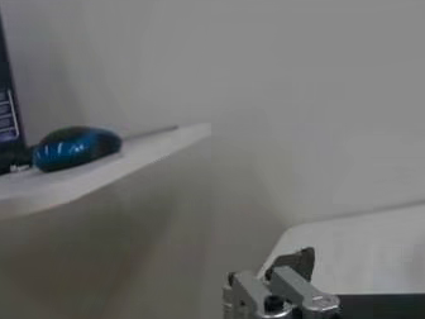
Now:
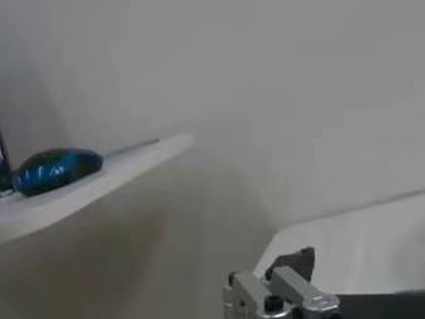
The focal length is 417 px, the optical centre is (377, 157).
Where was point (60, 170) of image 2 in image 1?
[80, 148]
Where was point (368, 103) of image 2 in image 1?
[389, 105]
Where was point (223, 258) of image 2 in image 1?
[229, 252]
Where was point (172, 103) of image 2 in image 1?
[192, 91]
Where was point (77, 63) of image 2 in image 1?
[100, 45]
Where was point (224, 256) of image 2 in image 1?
[231, 250]
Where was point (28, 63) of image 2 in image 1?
[51, 42]
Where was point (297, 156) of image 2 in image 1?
[313, 154]
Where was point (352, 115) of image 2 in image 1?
[371, 116]
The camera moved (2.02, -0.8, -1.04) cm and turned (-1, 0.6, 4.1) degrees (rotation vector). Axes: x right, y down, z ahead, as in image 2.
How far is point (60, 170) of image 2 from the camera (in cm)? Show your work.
In image 1: (80, 148)
Lens distortion: too large to triangulate
Estimated depth ≈ 41.7 cm
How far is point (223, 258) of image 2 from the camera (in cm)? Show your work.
In image 1: (229, 252)
Lens distortion: small
Corrected for the turn = (229, 252) rotated by (1, -0.6, -4.1) degrees = (232, 255)
Disparity in x = 232 - 223 = 9 px, too small to triangulate
Estimated depth ≈ 76.5 cm
